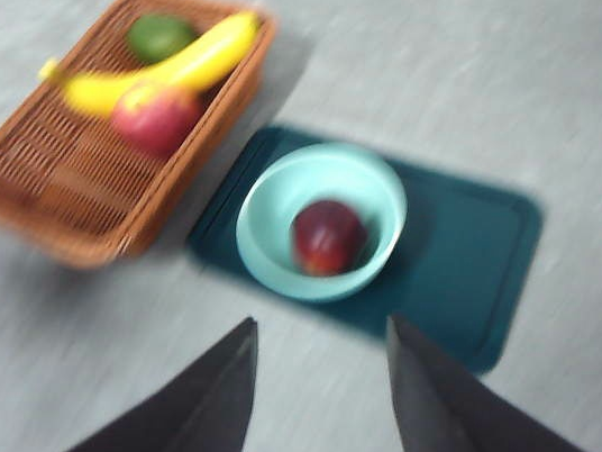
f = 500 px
How wide does the hand have to open to take the plum?
=> 5.5 cm
How far are the green fruit at (160,35) and the plum at (328,235) from each other?
=> 29.3 cm
Who is nearer to the camera, the basket or the plum?
=> the plum
Work out how far the green fruit is from the camera's viewpoint.
=> 50.8 cm
